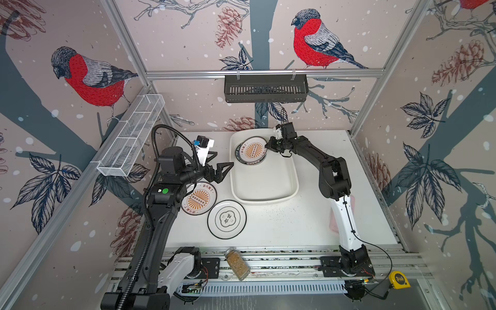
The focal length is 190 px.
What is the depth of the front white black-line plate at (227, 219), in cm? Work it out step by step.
Edge pixels: (213, 205), (241, 233)
Physical span: about 18.3 cm
Apparent span = sqrt((241 - 213)^2 + (233 - 205)^2) = 40 px
Distance = focal length * physical span / apparent span = 190 * 18.3 / 40 = 86.9 cm
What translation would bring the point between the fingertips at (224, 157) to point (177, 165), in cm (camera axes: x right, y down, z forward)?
-10.9, 1.5, -16.0
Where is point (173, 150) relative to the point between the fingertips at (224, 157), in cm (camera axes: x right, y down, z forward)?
-12.2, -2.8, -15.7
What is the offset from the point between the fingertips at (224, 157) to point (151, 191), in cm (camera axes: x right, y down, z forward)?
-16.3, 7.8, -20.0
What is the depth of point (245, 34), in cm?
83.9
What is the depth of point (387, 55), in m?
0.89
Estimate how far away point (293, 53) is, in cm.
90.1
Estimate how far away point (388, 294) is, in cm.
68.7
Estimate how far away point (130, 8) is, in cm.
74.9
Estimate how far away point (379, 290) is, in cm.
69.6
